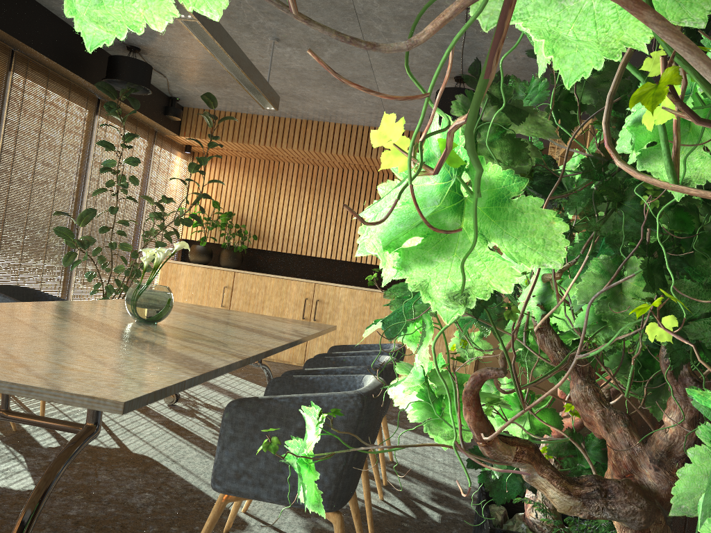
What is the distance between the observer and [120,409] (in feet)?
6.00

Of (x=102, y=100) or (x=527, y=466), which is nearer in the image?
(x=527, y=466)

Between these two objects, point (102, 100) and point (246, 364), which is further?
point (102, 100)

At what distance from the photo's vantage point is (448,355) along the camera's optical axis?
32.2 inches

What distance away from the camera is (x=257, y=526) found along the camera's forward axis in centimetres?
330

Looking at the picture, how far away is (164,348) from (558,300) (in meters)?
2.41

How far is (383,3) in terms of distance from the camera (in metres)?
4.69

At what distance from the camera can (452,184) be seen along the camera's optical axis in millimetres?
287

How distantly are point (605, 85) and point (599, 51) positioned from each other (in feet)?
1.97

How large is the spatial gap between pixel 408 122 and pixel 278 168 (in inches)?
105

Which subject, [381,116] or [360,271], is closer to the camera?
[381,116]

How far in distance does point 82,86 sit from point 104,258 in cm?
192

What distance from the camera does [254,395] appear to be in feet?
21.6

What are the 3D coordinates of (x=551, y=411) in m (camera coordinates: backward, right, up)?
(-1.01, 0.32, -0.24)

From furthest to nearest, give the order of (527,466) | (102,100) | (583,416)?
(102,100) → (583,416) → (527,466)

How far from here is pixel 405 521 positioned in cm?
365

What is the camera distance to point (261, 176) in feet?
32.3

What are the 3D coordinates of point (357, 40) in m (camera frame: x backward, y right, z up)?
(-0.22, 0.00, 0.08)

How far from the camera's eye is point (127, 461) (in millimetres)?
4021

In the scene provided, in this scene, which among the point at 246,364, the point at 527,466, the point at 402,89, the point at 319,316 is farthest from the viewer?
the point at 319,316

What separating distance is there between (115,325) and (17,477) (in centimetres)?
101

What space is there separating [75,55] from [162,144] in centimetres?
265

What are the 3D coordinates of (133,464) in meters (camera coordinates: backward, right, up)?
(-3.97, -1.43, -1.28)
